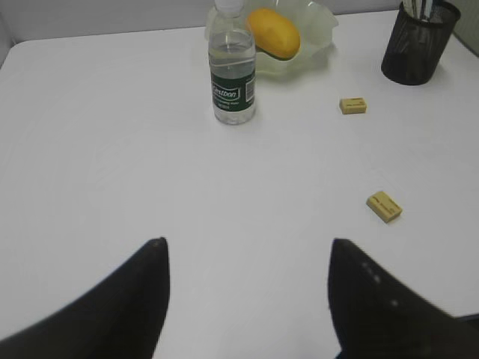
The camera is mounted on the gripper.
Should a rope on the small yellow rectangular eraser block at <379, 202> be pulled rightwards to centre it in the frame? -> no
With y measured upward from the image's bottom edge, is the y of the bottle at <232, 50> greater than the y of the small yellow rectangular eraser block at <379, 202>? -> yes
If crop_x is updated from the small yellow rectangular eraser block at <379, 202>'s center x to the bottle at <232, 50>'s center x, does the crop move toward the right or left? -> left
